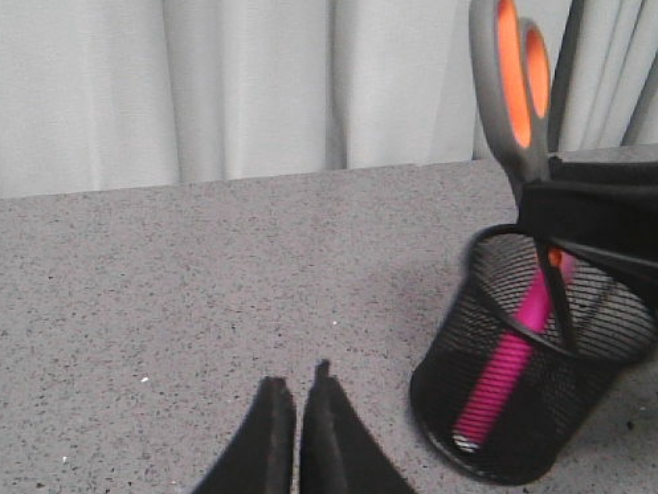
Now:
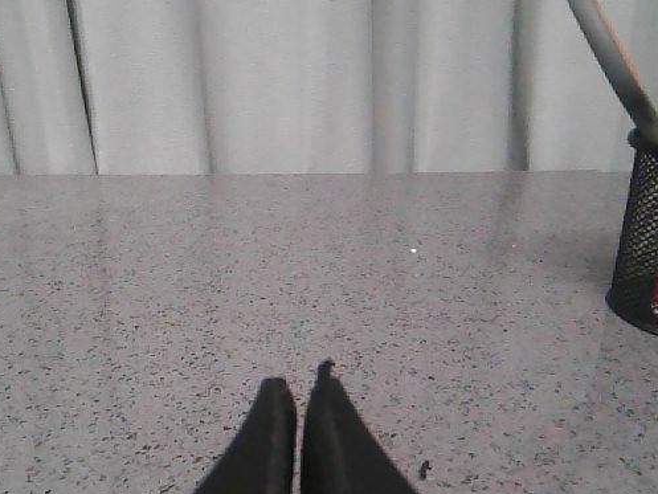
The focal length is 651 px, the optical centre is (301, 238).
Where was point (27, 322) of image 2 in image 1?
out of view
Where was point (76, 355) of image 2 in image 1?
out of view
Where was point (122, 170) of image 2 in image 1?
out of view
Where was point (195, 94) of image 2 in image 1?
out of view
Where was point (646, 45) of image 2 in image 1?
[465, 39]
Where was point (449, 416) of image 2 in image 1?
out of view
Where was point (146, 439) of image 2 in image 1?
out of view
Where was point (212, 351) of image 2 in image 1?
out of view
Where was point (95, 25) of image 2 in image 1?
out of view
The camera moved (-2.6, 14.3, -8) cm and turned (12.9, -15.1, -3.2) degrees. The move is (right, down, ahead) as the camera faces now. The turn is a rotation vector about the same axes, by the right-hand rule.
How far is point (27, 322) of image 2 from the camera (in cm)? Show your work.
Same point in image 1: out of view, so can't triangulate
Estimated depth ≈ 35.1 cm
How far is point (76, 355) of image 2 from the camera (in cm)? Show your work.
Same point in image 1: out of view, so can't triangulate
Estimated depth ≈ 31.9 cm
